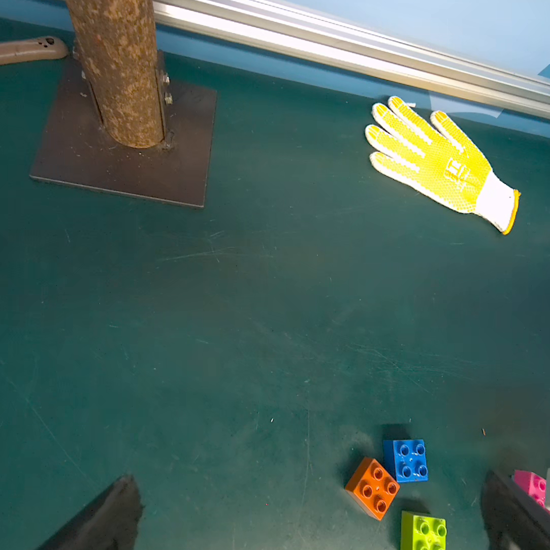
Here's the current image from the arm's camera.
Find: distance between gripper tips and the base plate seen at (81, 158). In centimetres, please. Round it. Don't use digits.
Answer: Thirty-four centimetres
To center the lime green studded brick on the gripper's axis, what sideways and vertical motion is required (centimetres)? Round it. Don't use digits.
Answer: Right nine centimetres, then down twenty-one centimetres
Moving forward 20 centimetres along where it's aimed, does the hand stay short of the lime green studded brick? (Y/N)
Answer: N
